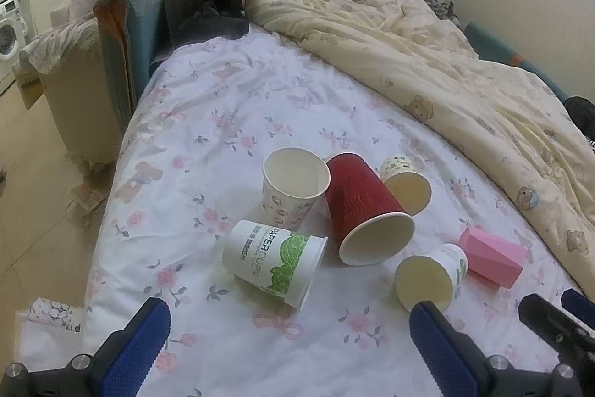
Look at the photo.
width (the cup lettered PAPER CUPS) ... 57 mm.
the cup lettered PAPER CUPS distance from lens ... 233 mm.
